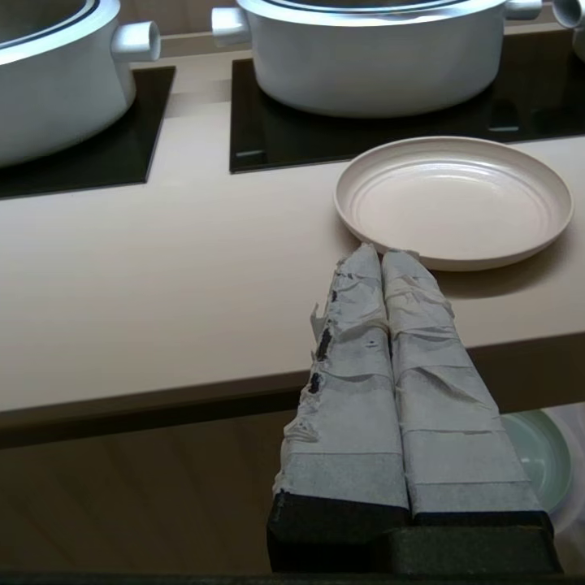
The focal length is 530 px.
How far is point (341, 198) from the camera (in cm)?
44.5
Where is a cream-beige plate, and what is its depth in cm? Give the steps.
Pixel: (454, 200)
Opposite edges: (335, 203), (573, 203)
Span in pixels = 573 − 335 = 238 px
Real span ≈ 19.2 cm
Distance from the camera = focal length × real span ÷ span in pixels = 530 × 19.2 ÷ 238 = 42.8 cm
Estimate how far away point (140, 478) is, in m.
0.37
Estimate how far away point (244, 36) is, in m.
0.63
